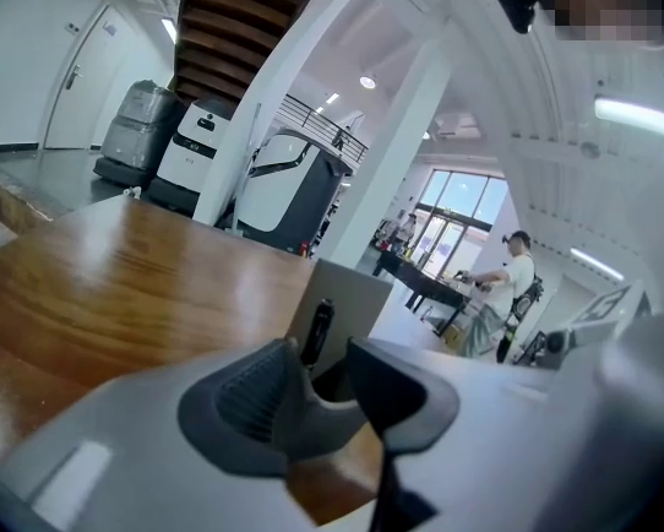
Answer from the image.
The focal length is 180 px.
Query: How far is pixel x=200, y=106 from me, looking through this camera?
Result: Its depth is about 96.0 centimetres.
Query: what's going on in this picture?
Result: a gripper is held over a shiny wooden table in a bright, white-walled indoor space, with big machines nearby and a person in a white top standing in the background.
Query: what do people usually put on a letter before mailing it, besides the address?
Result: a postage stamp
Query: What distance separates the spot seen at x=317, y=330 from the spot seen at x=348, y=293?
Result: My estimate is 4.0 centimetres.
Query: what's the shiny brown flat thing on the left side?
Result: a wooden tabletop
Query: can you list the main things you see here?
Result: a gripper, a glossy wooden table, some big white and dark machines, white pillars, a staircase, a door, big windows and a couple of people.
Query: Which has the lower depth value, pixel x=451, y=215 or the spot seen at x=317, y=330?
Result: The closer one is the spot seen at x=317, y=330.
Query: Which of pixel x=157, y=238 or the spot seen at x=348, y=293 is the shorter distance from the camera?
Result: That's the spot seen at x=348, y=293.
